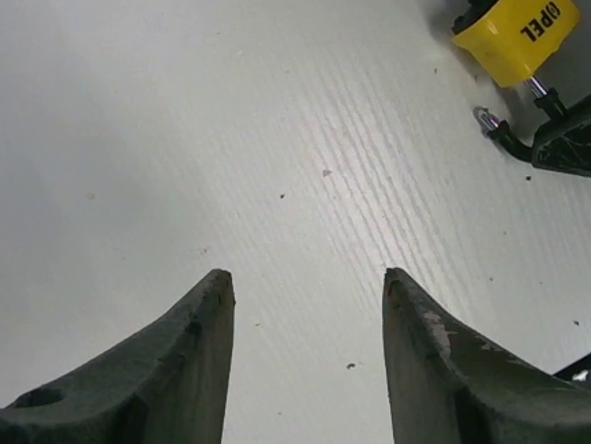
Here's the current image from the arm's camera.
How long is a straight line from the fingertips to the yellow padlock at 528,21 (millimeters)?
Approximately 165 mm

